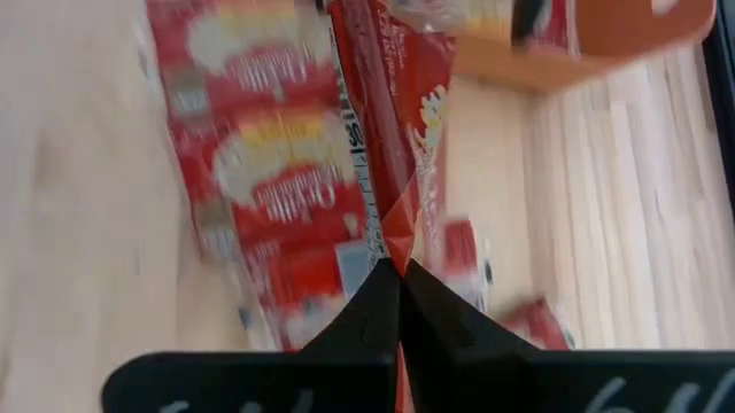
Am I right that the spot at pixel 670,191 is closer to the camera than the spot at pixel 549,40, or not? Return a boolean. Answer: false
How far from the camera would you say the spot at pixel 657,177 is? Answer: 39.8 cm
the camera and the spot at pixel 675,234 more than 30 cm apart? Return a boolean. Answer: true
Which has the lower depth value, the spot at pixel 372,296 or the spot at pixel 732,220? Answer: the spot at pixel 372,296
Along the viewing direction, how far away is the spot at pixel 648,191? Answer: 39.1 cm
